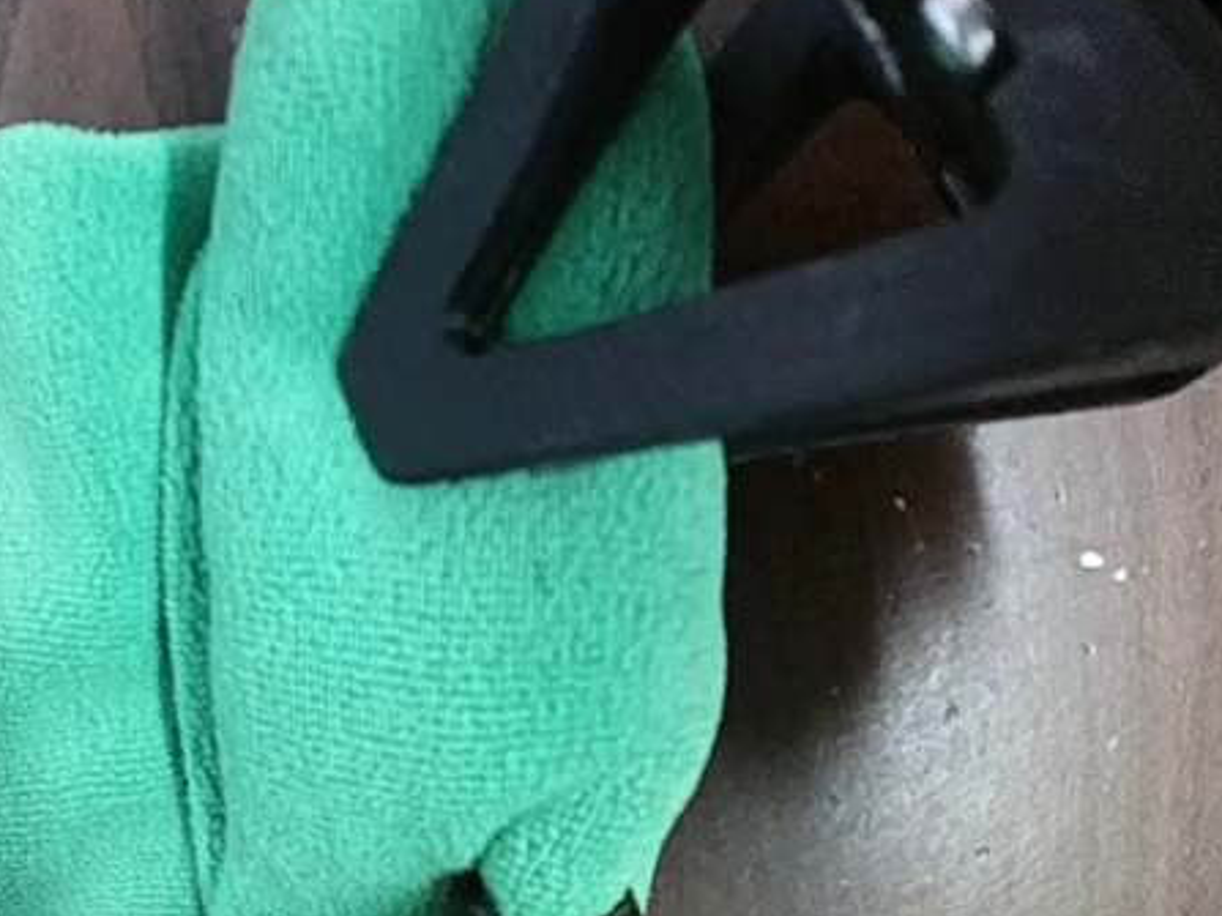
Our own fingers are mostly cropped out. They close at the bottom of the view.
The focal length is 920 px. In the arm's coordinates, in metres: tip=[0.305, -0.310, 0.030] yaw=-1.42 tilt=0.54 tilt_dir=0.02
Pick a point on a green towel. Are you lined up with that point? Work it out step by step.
Green towel: at (86, 723)
Spot straight below the gripper: (528, 835)
Offset right in the picture ≈ -0.057 m
Offset up in the picture ≈ 0.017 m
Picture right, in the arm's axes = (cos(yaw), sin(yaw)) = (cos(-1.42), sin(-1.42)) = (0.150, -0.989)
Picture up, in the arm's axes = (-sin(yaw), cos(yaw)) = (0.989, 0.150)
Move = offset right × picture right + offset up × picture up = -0.057 × (0.150, -0.989) + 0.017 × (0.989, 0.150) = (0.008, 0.059) m
Target = tip + move = (0.305, -0.310) + (0.008, 0.059) = (0.313, -0.251) m
Length of the move = √(0.008² + 0.059²) = 0.060 m
Lined up (within 0.02 m)? 0.060 ≥ 0.02, so no
